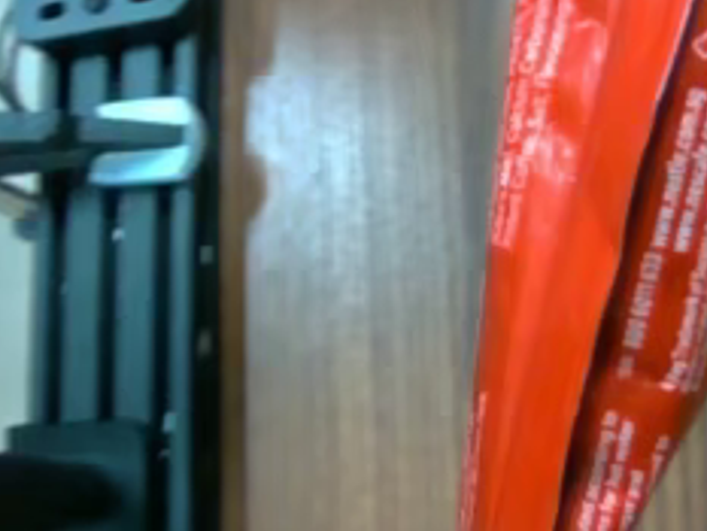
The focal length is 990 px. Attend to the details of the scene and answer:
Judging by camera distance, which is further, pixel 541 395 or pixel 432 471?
pixel 432 471

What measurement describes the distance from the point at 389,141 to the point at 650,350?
0.255m

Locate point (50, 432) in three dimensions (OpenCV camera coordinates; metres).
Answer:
(-0.094, 0.054, 0.327)

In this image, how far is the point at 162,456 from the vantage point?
12.42 inches

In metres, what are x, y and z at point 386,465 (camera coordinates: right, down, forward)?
(0.011, 0.061, 0.300)

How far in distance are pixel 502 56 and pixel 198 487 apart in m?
0.166

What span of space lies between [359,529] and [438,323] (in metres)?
0.067

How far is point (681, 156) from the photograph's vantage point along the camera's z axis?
70 millimetres

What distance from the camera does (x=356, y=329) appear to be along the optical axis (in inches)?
12.34

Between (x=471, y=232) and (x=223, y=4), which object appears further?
(x=223, y=4)

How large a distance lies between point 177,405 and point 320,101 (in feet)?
0.359

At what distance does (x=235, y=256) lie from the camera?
0.337 meters

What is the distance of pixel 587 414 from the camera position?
0.244 feet

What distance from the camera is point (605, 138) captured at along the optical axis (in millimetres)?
73

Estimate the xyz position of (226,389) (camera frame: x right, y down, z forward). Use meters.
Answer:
(-0.040, 0.041, 0.327)

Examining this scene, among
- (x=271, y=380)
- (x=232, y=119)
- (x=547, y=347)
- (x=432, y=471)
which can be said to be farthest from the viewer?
(x=232, y=119)

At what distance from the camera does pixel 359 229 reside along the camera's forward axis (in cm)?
32.1

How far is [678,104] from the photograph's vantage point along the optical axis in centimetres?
6.9

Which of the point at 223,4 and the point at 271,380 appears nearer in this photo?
the point at 271,380

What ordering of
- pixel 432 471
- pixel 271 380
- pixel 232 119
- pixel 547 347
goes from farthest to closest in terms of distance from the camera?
1. pixel 232 119
2. pixel 271 380
3. pixel 432 471
4. pixel 547 347

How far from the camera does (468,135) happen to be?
1.024 feet
